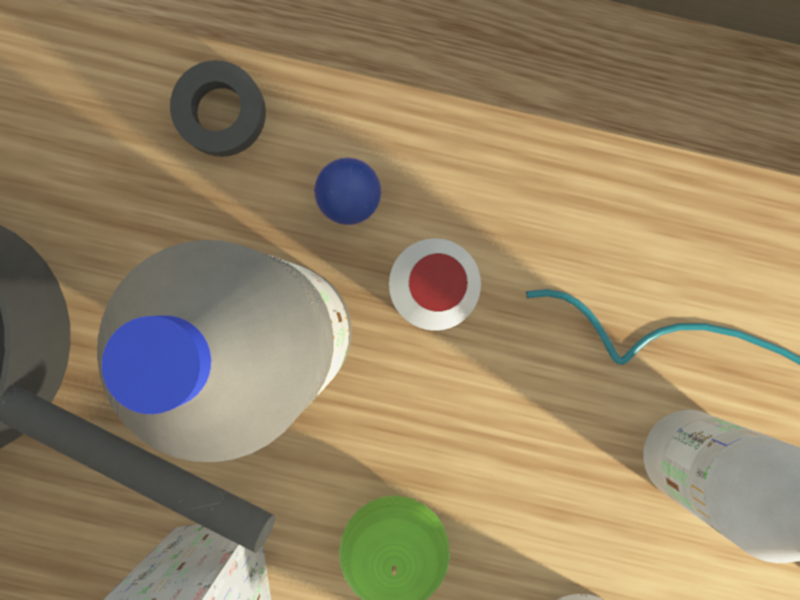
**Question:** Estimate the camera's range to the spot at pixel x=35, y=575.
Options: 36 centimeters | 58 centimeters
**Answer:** 58 centimeters

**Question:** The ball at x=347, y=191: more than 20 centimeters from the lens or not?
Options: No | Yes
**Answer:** Yes

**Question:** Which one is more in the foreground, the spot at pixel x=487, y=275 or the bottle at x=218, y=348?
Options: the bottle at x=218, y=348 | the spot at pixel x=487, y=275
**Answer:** the bottle at x=218, y=348

